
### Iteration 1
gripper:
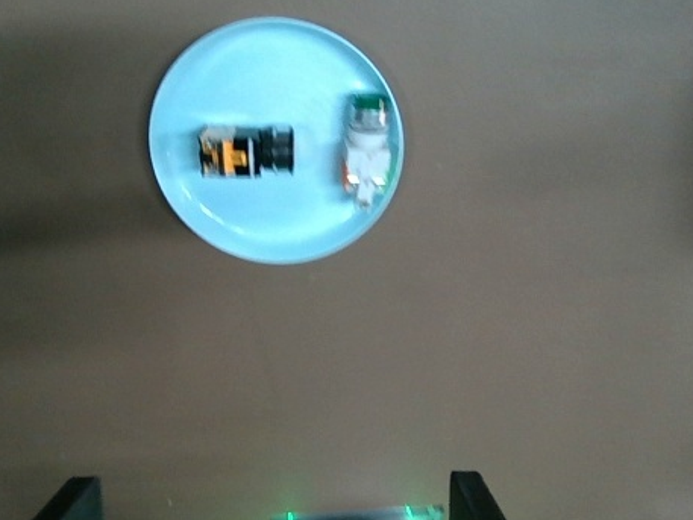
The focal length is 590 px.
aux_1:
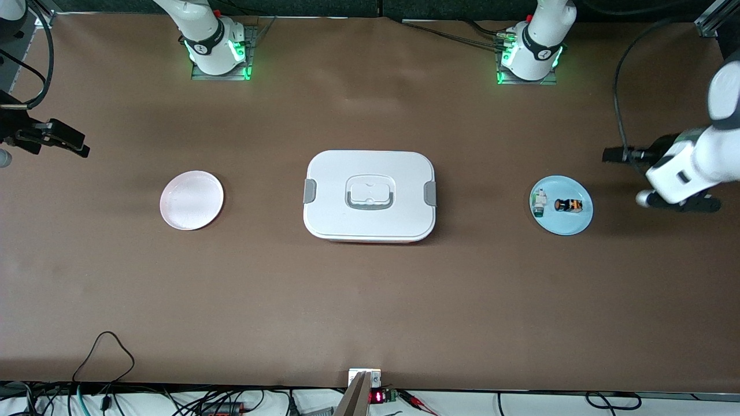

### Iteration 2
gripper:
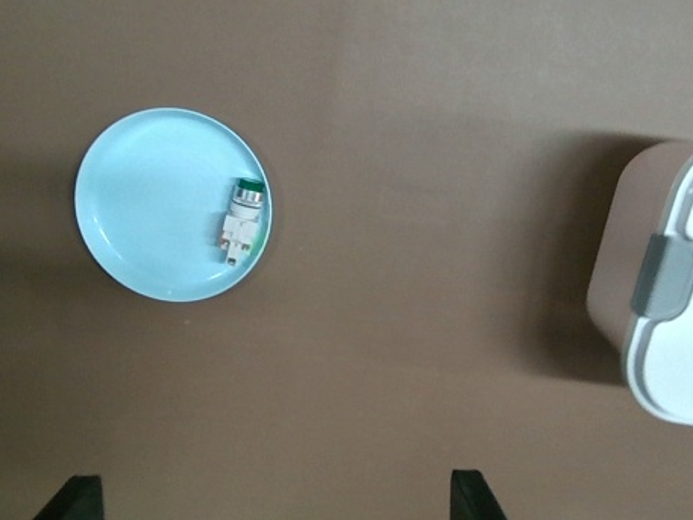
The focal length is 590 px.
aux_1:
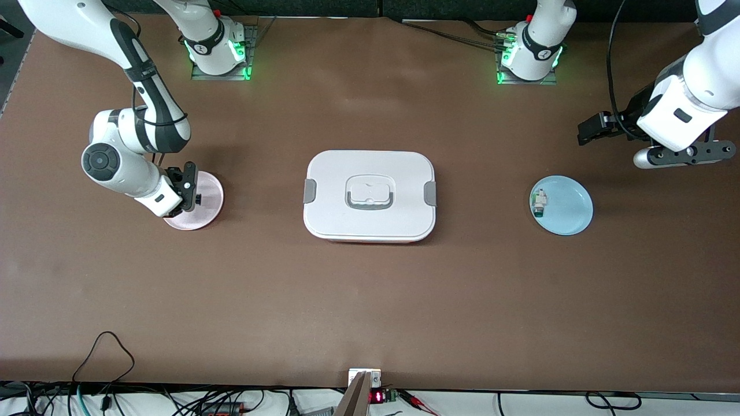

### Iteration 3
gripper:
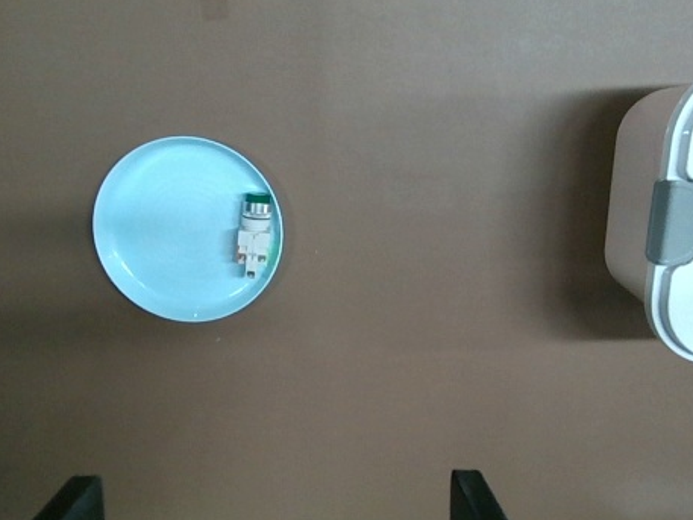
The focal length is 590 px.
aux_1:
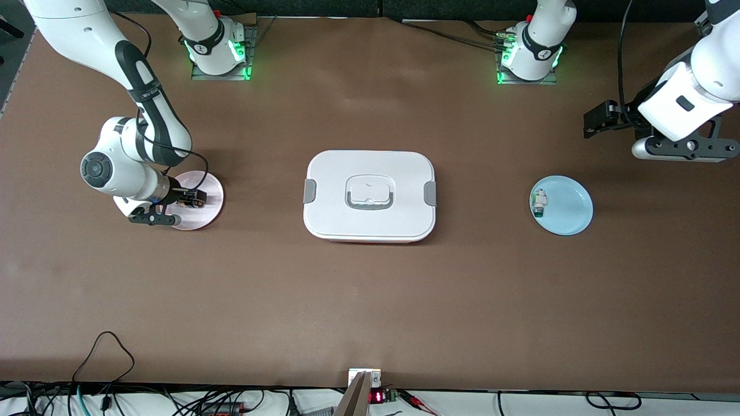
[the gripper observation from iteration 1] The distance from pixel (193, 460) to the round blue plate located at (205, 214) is 28.7 centimetres.
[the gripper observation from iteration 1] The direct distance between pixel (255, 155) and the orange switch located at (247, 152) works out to 0.6 centimetres.
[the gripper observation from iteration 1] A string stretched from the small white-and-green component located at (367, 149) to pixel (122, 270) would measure 23.4 centimetres.
